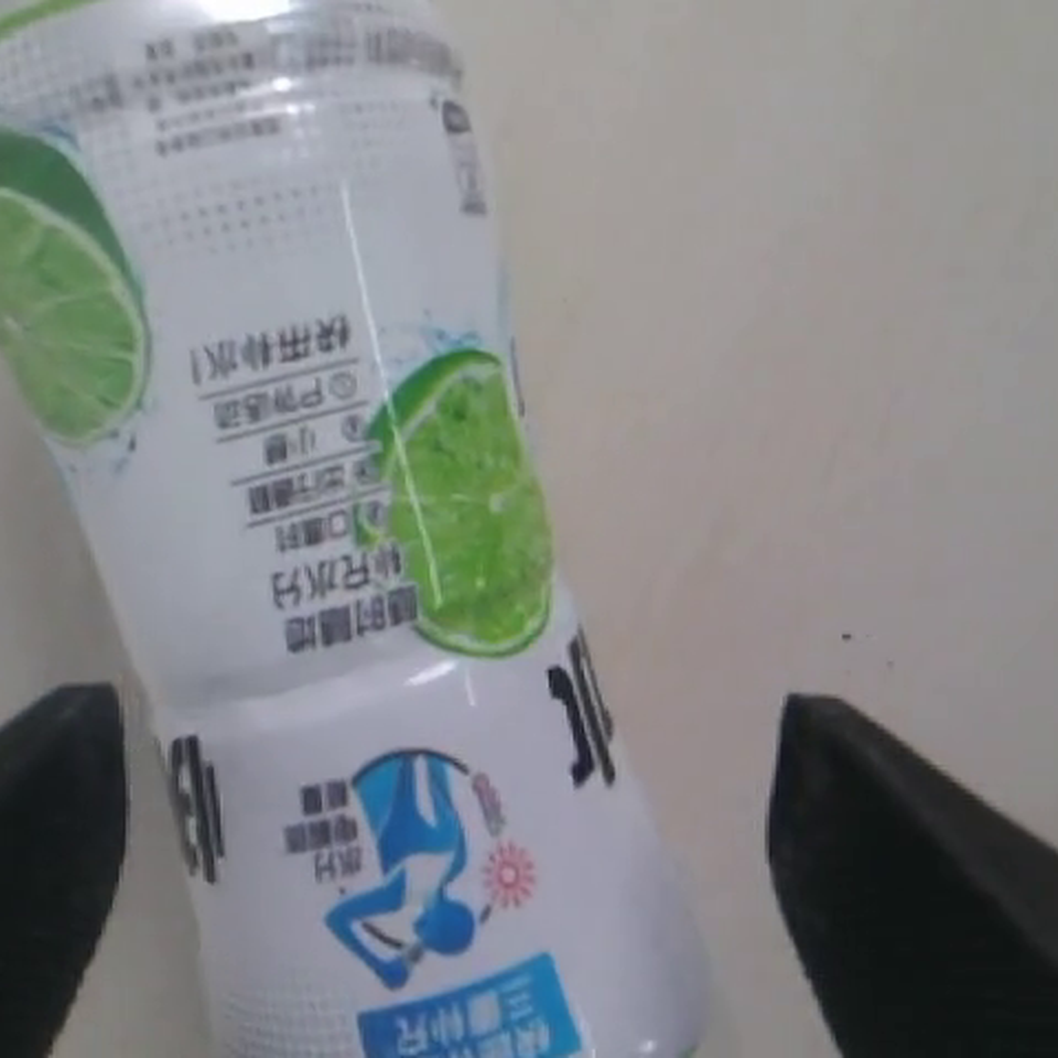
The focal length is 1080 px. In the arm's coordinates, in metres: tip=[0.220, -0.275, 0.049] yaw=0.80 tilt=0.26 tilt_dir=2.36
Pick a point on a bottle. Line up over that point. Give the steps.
Bottle: at (225, 241)
Spot straight below the gripper: (464, 757)
Error right in the image ≈ -0.027 m
Error up in the image ≈ 0.058 m
Image right, in the arm's axes = (cos(yaw), sin(yaw)) = (cos(0.80), sin(0.80)) = (0.697, 0.717)
Image up, in the arm's axes = (-sin(yaw), cos(yaw)) = (-0.717, 0.697)
Move = error right * image right + error up * image up = -0.027 * (0.697, 0.717) + 0.058 * (-0.717, 0.697) = (-0.060, 0.021) m
Target = tip + move = (0.220, -0.275) + (-0.060, 0.021) = (0.160, -0.254) m
Distance to move = sqrt((-0.060)^2 + 0.021^2) = 0.064 m
Lined up to begin with (within 0.02 m)? 0.064 >= 0.02, so no
